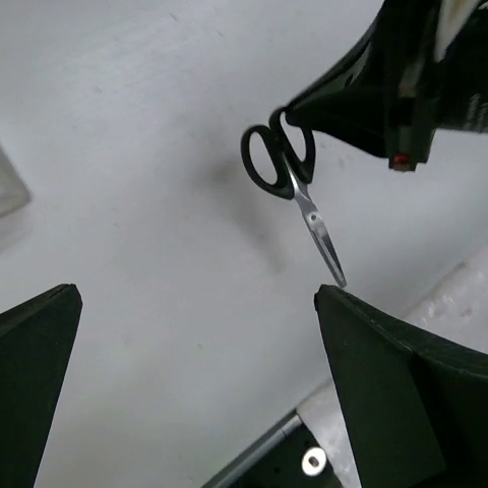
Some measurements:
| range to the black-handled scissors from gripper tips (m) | 0.17 |
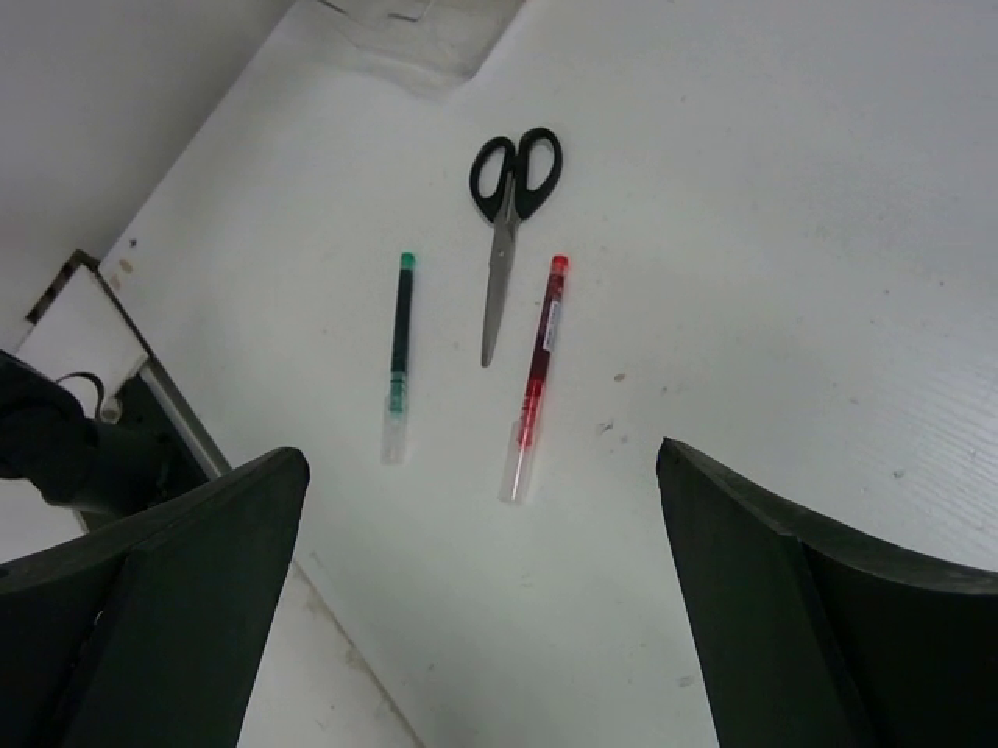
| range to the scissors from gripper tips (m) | 0.27 |
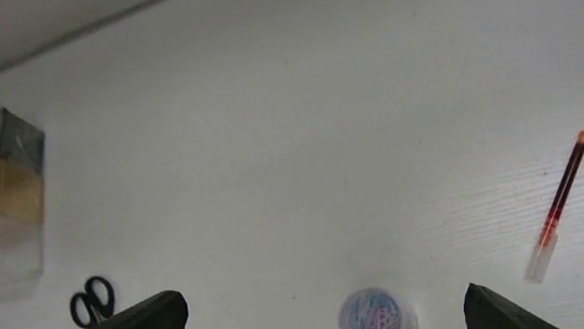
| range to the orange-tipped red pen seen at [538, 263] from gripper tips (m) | 0.33 |
